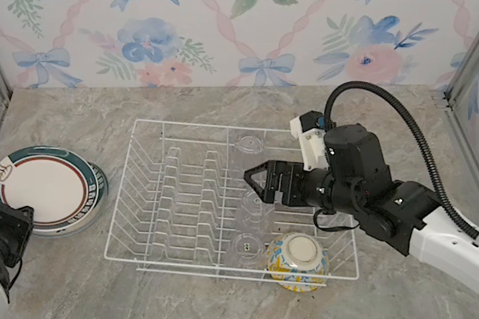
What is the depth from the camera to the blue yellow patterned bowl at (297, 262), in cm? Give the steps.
True span ≈ 11.3 cm
Opposite edges: (297, 231), (297, 293)
Span in the image = 293 - 231 = 62 px
Focal length ≈ 470 px
Distance from the camera = focal length · true span / span in the image = 470 · 11.3 / 62 = 85.7 cm
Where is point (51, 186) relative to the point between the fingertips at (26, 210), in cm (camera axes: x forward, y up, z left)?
6.8, 3.9, -2.6
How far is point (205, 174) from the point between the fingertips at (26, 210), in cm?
36.1
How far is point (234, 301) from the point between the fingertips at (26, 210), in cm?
42.9
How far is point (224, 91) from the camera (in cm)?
123.1
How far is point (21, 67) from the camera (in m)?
1.20
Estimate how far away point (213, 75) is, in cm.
122.2
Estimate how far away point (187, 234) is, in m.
0.97
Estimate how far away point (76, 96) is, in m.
1.23
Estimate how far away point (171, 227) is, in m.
0.97
